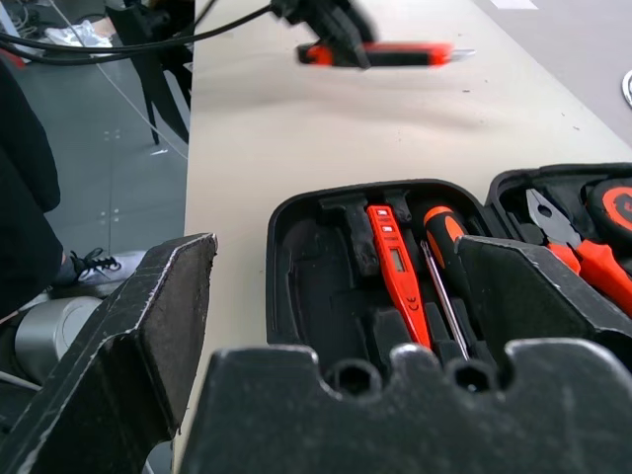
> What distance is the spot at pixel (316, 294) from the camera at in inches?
9.2
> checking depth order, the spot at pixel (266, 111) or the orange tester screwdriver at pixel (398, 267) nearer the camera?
orange tester screwdriver at pixel (398, 267)
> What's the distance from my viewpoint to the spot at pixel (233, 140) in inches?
13.9
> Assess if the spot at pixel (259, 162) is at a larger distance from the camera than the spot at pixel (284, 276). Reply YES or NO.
YES.
